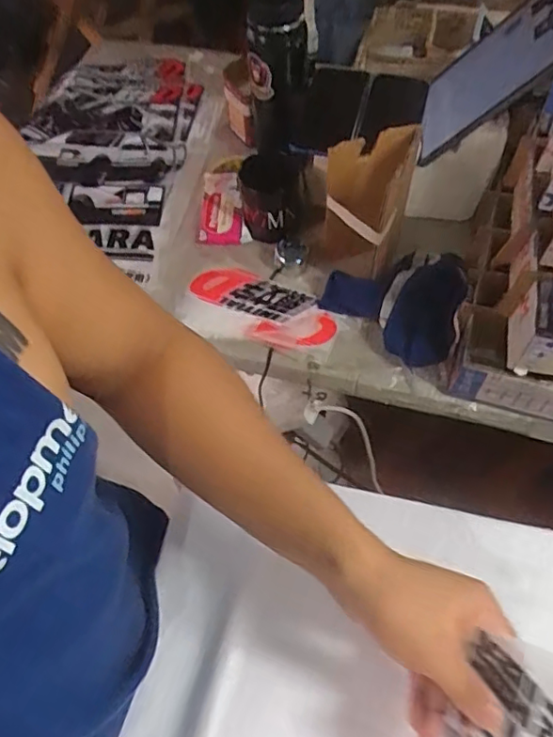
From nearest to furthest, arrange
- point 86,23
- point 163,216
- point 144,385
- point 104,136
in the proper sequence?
point 144,385
point 163,216
point 104,136
point 86,23

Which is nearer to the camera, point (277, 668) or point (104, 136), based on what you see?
point (277, 668)

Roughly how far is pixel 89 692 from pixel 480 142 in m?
0.72

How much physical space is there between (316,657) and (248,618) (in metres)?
0.06

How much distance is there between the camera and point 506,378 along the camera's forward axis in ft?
2.15

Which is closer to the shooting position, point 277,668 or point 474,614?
point 474,614

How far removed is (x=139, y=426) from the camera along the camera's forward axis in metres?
0.43

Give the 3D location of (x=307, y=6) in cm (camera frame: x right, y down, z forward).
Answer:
(4.2, -49.9, 80.7)

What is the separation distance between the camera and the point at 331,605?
0.48m

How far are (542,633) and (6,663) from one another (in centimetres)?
39.6

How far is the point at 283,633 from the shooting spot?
1.552 ft

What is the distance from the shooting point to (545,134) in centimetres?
69.3

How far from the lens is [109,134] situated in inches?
39.17

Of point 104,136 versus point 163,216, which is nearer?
point 163,216

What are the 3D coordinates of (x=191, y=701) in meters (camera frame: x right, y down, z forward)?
(-0.066, 0.260, 0.457)

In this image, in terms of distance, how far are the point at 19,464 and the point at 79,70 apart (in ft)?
3.52

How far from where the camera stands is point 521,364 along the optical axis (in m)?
0.63

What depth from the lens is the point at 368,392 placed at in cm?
75.1

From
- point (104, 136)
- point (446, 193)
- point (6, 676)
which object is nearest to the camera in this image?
point (6, 676)

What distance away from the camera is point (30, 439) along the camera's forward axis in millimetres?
246

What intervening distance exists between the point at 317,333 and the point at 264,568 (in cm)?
35.4

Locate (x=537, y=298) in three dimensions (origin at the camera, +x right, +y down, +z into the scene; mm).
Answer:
(270, -72, 606)

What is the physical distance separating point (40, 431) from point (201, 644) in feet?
0.99
